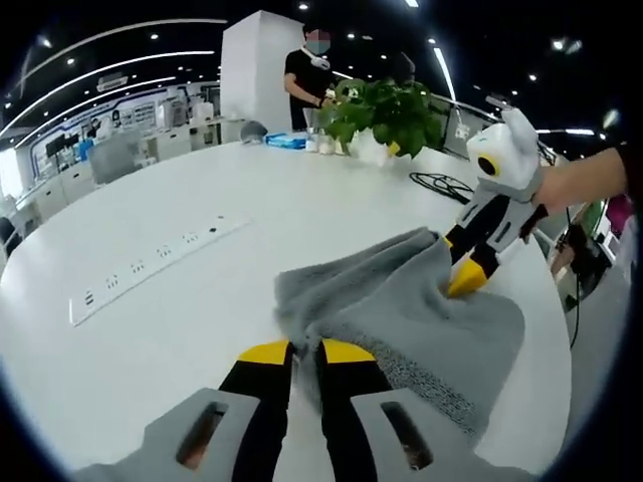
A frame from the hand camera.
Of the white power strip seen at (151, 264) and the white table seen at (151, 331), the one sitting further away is the white power strip.
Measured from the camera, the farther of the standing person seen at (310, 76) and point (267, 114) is point (267, 114).
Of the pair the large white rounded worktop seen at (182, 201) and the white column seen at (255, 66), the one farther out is the white column.
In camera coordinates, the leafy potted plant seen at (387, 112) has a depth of 46.0 centimetres.
